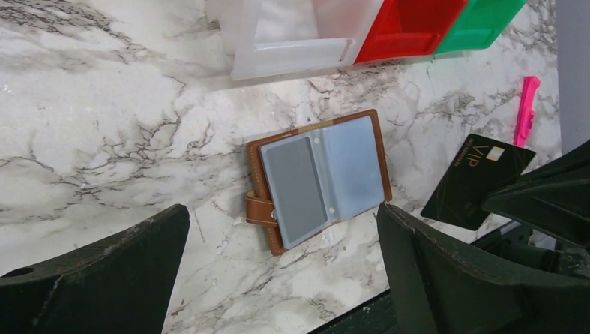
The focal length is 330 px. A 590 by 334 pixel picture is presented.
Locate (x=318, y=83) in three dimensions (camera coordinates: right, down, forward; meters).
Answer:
(0.024, -0.082, 0.321)

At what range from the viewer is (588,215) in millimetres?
236

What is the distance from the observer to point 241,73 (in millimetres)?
247

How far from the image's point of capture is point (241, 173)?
28.1cm

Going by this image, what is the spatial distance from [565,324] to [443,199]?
0.236 metres

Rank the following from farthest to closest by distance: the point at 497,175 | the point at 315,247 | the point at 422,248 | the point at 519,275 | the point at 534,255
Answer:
the point at 534,255 → the point at 315,247 → the point at 497,175 → the point at 422,248 → the point at 519,275

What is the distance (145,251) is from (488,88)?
1.734 feet

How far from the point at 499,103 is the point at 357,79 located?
297 millimetres

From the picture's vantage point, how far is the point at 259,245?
29.2cm

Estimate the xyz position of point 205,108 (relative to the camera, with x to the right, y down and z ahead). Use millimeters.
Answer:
(-73, -47, 263)

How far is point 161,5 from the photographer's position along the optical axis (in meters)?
0.245

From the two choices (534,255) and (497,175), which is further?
(534,255)

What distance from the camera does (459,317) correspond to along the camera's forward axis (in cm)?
7.6

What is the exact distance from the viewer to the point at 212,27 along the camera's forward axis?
26.5cm

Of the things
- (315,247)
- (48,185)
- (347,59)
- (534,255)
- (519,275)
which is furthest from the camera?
(534,255)

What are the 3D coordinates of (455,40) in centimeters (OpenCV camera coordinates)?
(17.5, -13.8, 35.0)

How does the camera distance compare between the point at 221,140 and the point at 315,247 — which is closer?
the point at 221,140

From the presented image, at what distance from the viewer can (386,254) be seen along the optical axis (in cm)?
13.6

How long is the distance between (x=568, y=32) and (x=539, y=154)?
25.1 centimetres

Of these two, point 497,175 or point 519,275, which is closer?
point 519,275

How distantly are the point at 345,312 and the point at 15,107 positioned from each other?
33.4cm

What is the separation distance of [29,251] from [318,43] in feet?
0.827

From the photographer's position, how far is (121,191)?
23.4cm
